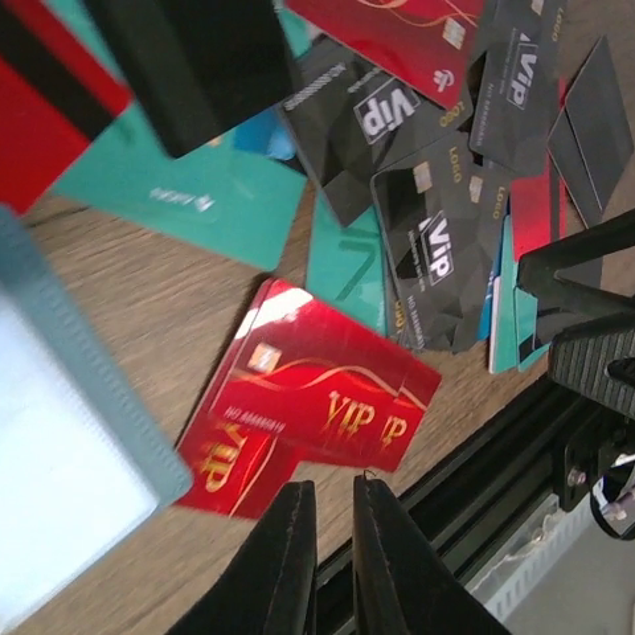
Q: Which of the teal card at (345, 271) or the red card at (7, 98) would a right-to-left scan of the image pass over first?
(A) the red card
(B) the teal card
A: (B)
Q: Would choosing the red card at (7, 98) be an error if the request was for whichever of the red card at (7, 98) and the black card at (357, 119) is further left in the image?
(A) no
(B) yes
A: (A)
Q: When rendering a z-buffer whose values increase with distance from the camera, which has the smaller value, the red card at (7, 98) or the black card at (357, 119)?
(A) the red card
(B) the black card
A: (A)
Q: If a function returns true when its first argument is nearer the camera, does `check(the teal card at (345, 271), the red card at (7, 98))` return true?
(A) no
(B) yes
A: (A)
Q: Moving your eyes downward from the top of the picture, which do you hit first: the teal card at (345, 271) or the black card at (357, 119)?
(A) the teal card
(B) the black card
A: (B)
